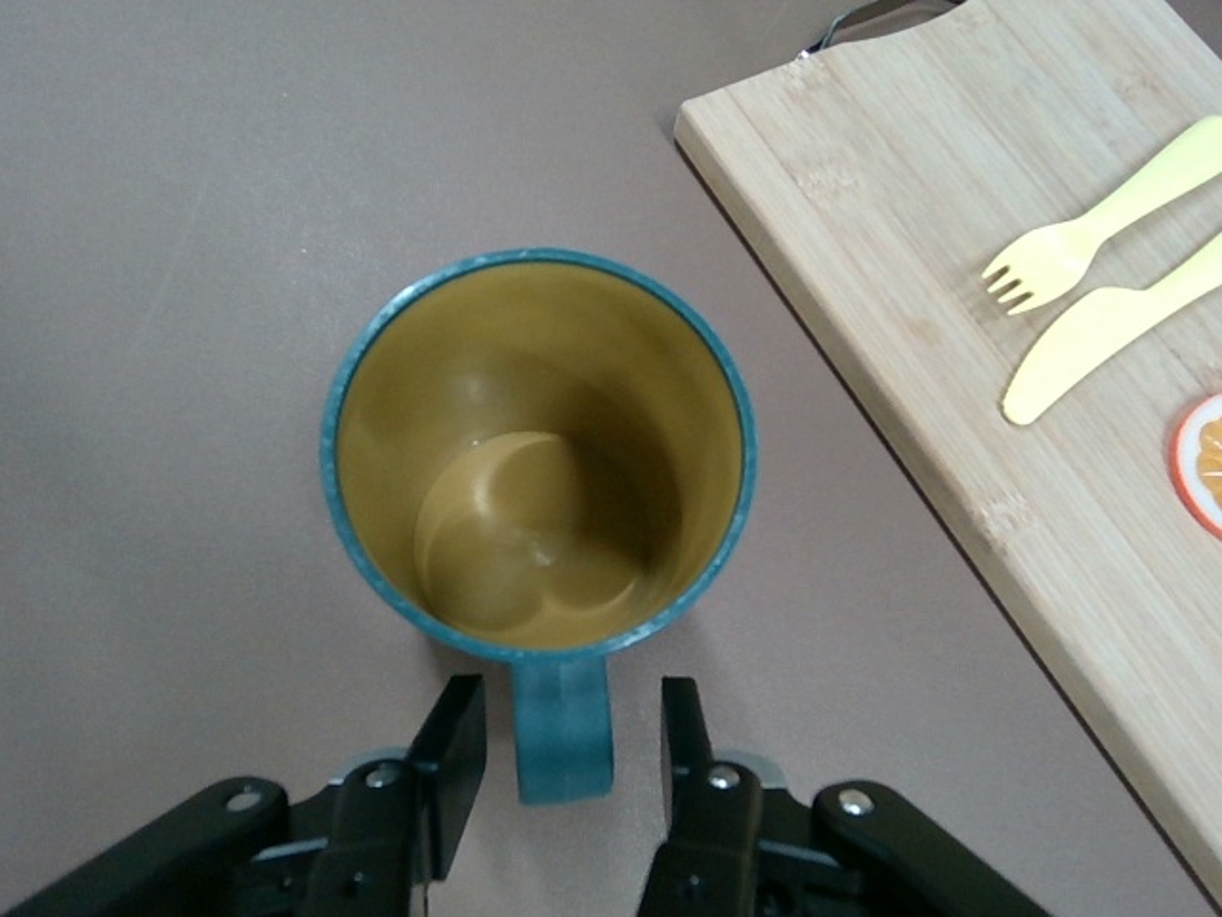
The handle seen at (562, 702) and the cup seen at (541, 428): which of them is farther from the lens?
Answer: the cup
The cup seen at (541, 428): how wide? Round it. Spell it out.
Answer: eight centimetres
Looking at this photo, what's the depth of the cutting board seen at (875, 167)? Round it. Spell it out.
Answer: twenty-eight centimetres
How wide is the handle seen at (562, 702), for grasping purposes? Round it. Spell it out.
Answer: two centimetres
